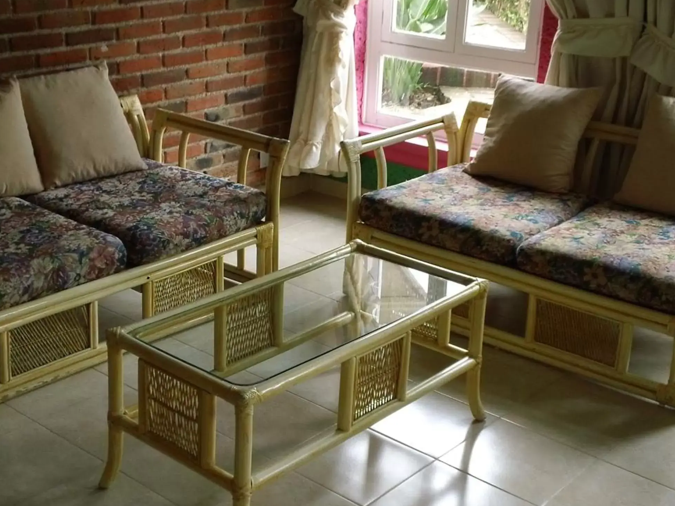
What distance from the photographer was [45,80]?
11.7 feet

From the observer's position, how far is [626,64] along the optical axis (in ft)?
12.4

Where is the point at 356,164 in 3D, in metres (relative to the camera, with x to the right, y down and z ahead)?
(0.07, -0.32, 3.66)

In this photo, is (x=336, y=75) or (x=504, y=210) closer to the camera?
(x=504, y=210)

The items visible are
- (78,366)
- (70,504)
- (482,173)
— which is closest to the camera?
(70,504)

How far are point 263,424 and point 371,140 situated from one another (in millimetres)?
1266

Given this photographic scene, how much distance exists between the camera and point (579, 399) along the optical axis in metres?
3.14

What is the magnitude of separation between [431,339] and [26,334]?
46.9 inches

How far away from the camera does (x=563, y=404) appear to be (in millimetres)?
3100

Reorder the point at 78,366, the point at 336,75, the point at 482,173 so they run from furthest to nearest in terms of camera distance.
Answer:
1. the point at 336,75
2. the point at 482,173
3. the point at 78,366

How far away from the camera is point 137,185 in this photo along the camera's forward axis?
3.57 meters

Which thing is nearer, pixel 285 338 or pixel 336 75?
pixel 285 338

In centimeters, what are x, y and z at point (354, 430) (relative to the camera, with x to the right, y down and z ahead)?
(4, 44, 247)

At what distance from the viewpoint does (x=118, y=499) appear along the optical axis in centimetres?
252

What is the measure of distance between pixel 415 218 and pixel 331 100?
1258mm

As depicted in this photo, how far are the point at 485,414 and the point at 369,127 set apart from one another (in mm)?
2262

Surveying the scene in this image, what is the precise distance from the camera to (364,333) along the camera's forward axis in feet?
8.36

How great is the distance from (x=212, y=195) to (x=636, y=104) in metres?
1.62

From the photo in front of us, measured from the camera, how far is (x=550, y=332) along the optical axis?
328cm

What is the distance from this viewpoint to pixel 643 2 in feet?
12.0

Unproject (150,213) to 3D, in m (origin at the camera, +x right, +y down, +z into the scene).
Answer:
(-0.62, -0.13, 3.31)

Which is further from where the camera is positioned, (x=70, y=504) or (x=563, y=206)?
(x=563, y=206)

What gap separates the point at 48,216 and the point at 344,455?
4.11 ft
